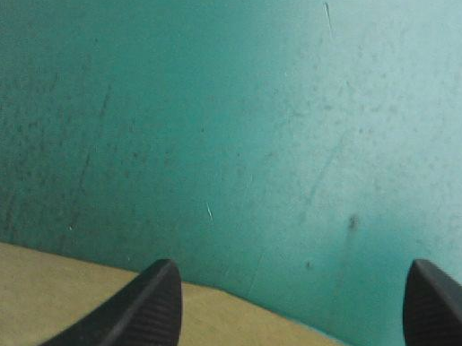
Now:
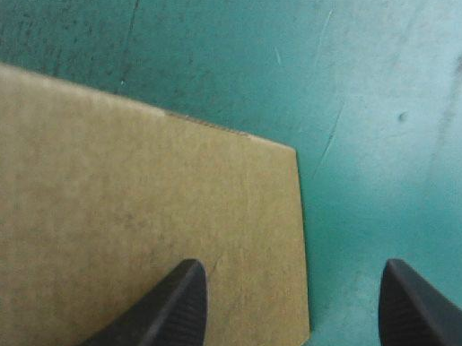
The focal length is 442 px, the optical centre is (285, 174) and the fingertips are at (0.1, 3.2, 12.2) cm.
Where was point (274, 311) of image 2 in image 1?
out of view
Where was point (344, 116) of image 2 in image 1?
[263, 262]
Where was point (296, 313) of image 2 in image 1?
out of view
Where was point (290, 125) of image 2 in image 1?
[218, 269]
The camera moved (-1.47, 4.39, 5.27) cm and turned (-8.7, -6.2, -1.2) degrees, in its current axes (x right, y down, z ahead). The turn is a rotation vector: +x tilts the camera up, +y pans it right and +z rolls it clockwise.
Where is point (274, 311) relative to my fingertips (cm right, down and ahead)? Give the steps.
Same point in image 1: out of view, so can't triangulate
Depth by eye: about 19.2 cm
Right of the camera = (x - centre x) * depth / focal length = (274 - 285) * 19.2 / 442 = -0.5 cm
Down from the camera = (y - centre y) * depth / focal length = (311 - 174) * 19.2 / 442 = 6.0 cm
Offset = (right, down, depth) - fingertips = (-0.5, 6.0, 19.2) - (0.1, 3.2, 12.2) = (-0.6, 2.8, 7.0) cm
If I closed now, would that point be between the fingertips? no
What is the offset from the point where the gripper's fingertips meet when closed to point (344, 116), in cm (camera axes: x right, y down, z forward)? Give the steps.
Same point in image 1: (263, 262)
Lens distortion: small
With the camera's turn undone = (263, 262) rotated by (8.7, 6.2, 1.2) degrees = (310, 194)
Parallax in y = 194 - 116 = 78 px
Pixels from centre = 194 - 174 = 20 px
Depth = (focal length * move down - pixels from centre * move ahead) / parallax = (442 * 4.39 - 20 * 5.27) / 78 = (1940.38 - 105.4) / 78 = 1834.98 / 78 = 23.5 cm
Right of the camera = (x - centre x) * depth / focal length = (344 - 285) * 23.5 / 442 = 3.1 cm
Down from the camera = (y - centre y) * depth / focal length = (116 - 174) * 23.5 / 442 = -3.1 cm
Offset = (right, down, depth) - fingertips = (3.1, -3.1, 23.5) - (0.1, 3.2, 12.2) = (3.0, -6.3, 11.3) cm
If I closed now, would that point be between the fingertips? no
